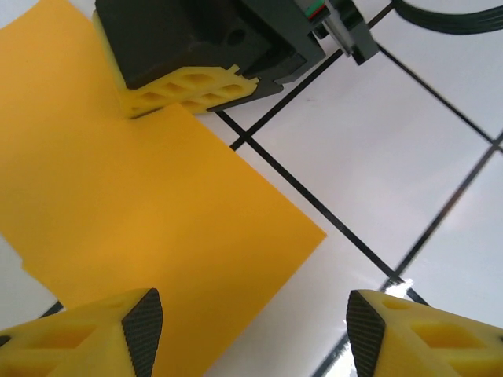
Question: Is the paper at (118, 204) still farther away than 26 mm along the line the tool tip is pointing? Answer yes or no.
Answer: yes

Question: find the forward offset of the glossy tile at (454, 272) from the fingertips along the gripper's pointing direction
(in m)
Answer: 0.050

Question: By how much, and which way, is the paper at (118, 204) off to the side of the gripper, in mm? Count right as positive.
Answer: -61

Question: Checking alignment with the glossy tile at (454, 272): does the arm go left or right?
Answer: right

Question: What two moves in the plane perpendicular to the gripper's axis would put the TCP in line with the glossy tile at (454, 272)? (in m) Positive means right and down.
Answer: [0.100, 0.032]

